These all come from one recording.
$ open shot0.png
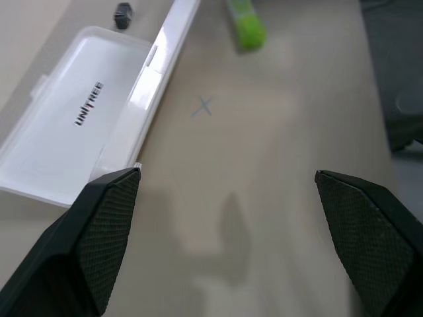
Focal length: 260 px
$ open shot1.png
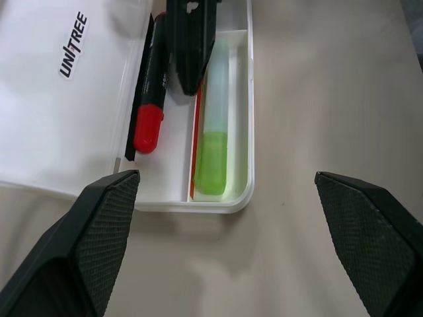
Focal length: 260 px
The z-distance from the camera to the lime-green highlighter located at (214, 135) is 15.8 cm.
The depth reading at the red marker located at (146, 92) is 16.2 cm.
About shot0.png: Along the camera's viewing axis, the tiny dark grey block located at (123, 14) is 26.9 cm out.
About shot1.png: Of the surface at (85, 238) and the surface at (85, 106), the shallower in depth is the surface at (85, 238).
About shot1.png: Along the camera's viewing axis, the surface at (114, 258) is 7.6 cm out.
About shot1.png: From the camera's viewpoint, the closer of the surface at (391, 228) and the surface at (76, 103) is the surface at (391, 228).
